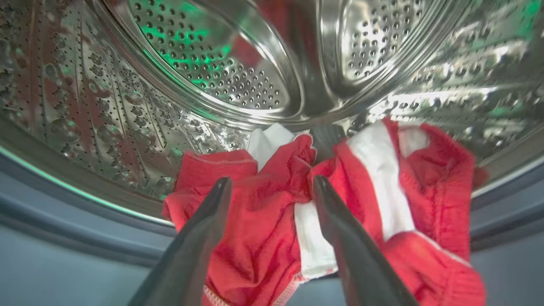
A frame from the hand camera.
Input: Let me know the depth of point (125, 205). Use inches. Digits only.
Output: 6.2
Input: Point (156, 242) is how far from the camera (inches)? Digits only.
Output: 5.8
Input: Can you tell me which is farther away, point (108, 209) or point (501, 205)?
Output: point (108, 209)
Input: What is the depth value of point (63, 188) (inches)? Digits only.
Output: 5.4
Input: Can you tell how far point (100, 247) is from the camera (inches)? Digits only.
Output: 5.0
